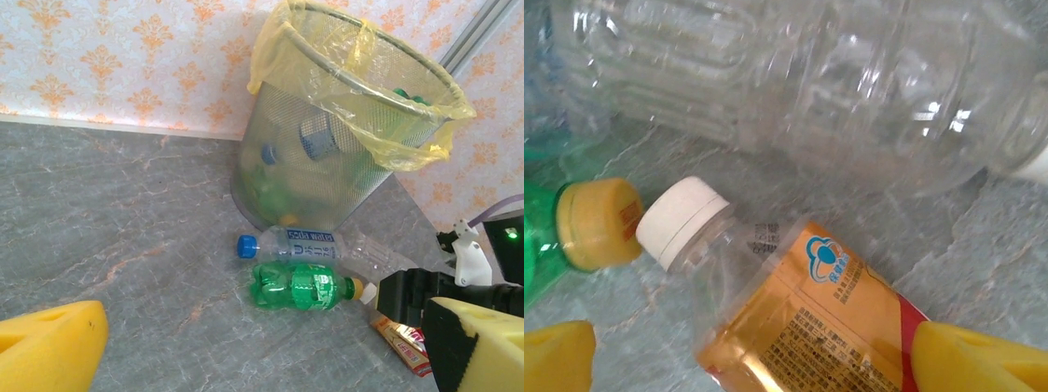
Is the fingertip distance to the orange-labelled bottle at (824, 328) shorter than 3 cm?

Yep.

